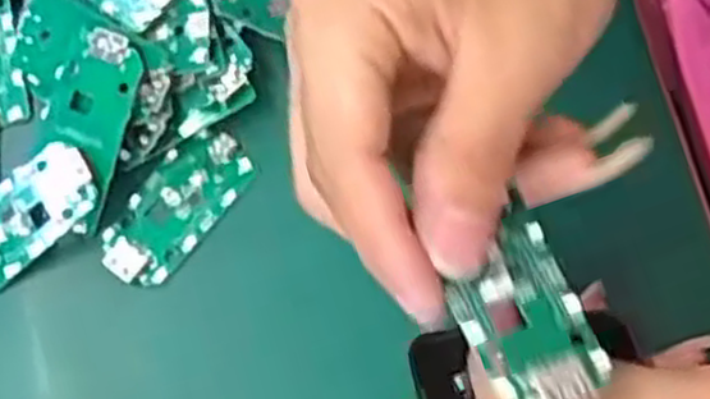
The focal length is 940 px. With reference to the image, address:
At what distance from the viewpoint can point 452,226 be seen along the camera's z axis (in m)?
0.226

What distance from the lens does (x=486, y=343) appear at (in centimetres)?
22.1

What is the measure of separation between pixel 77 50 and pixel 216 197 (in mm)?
72

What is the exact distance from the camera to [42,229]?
0.332 meters

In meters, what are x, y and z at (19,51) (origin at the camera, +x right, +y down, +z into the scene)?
(-0.125, -0.055, 0.348)

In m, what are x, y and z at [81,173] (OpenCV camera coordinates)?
(-0.097, -0.009, 0.330)

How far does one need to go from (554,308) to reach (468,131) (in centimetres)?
4.8

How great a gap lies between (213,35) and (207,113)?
0.029 m

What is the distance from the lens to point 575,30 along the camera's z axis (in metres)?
0.231

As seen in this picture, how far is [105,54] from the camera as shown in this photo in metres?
0.329

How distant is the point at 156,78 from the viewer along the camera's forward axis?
0.335 meters

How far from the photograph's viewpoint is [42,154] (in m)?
0.335

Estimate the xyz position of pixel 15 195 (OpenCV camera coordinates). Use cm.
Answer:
(-12.2, -0.2, 33.8)

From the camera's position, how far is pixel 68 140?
33.4 cm

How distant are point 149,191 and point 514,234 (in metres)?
0.161

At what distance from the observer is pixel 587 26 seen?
0.762ft

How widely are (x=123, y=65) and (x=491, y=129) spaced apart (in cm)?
15.6
